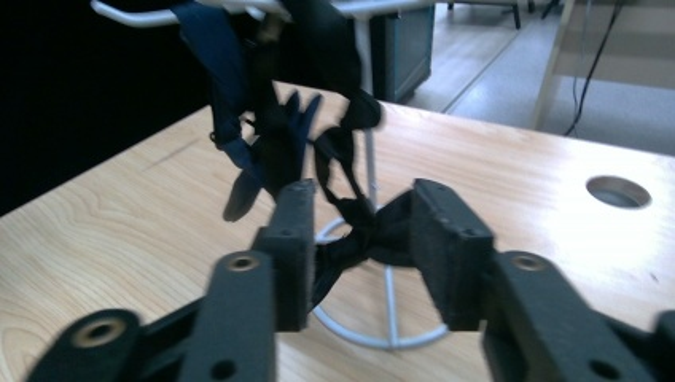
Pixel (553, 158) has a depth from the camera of 0.37 m.
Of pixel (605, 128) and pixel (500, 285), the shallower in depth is pixel (500, 285).
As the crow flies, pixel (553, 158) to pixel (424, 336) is 0.26 m.
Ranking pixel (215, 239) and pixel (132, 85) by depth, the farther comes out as pixel (132, 85).
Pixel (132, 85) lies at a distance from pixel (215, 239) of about 0.91 m.
